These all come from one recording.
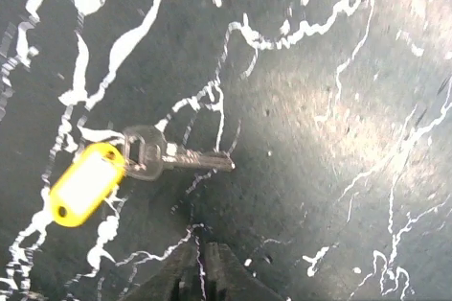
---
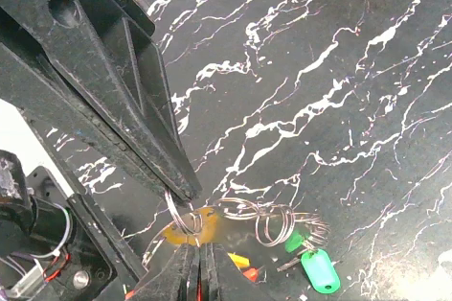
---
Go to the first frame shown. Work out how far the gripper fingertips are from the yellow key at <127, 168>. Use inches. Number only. 2.1
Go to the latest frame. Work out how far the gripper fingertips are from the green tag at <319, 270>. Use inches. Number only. 8.1
